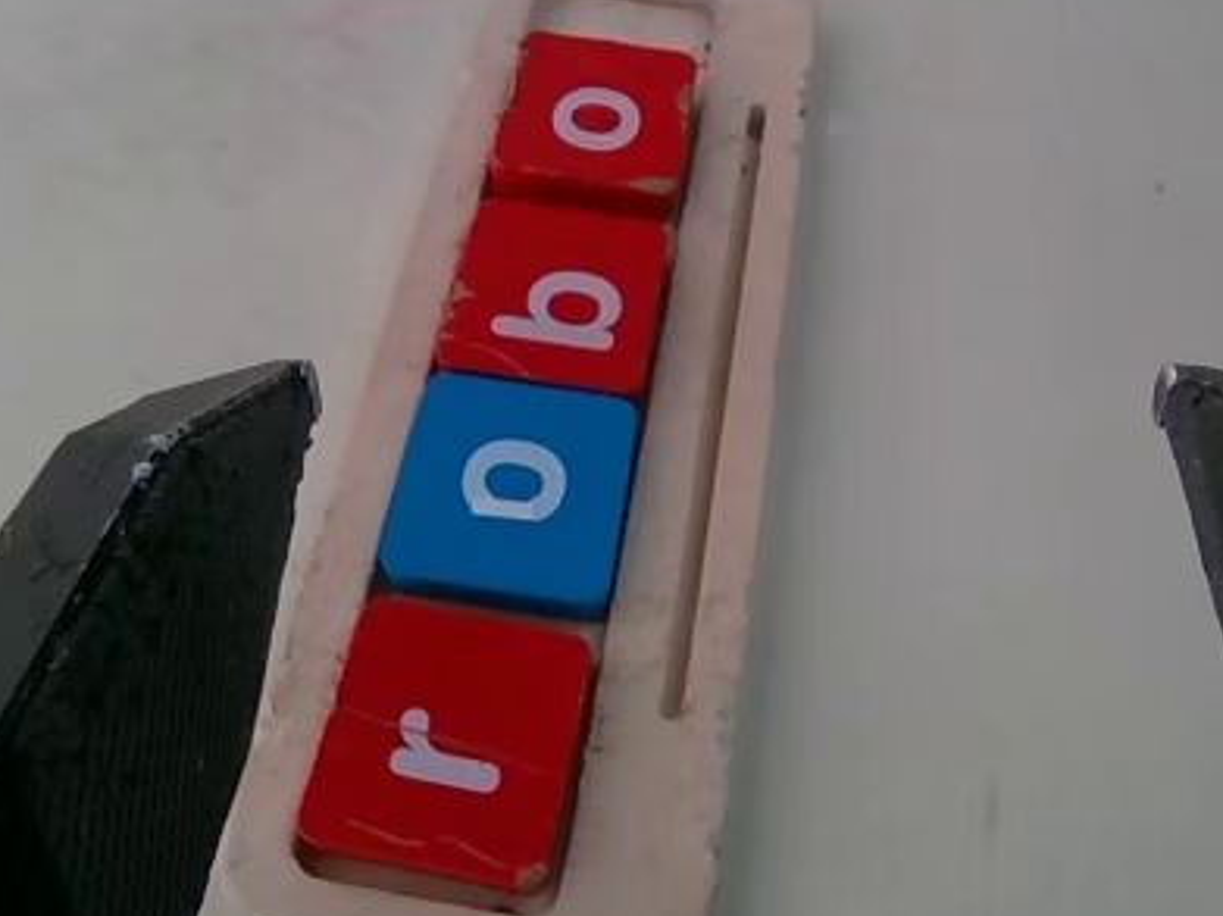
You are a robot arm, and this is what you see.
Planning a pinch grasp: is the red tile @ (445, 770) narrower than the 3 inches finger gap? yes
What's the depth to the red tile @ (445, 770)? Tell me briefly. 5.8 inches or so.
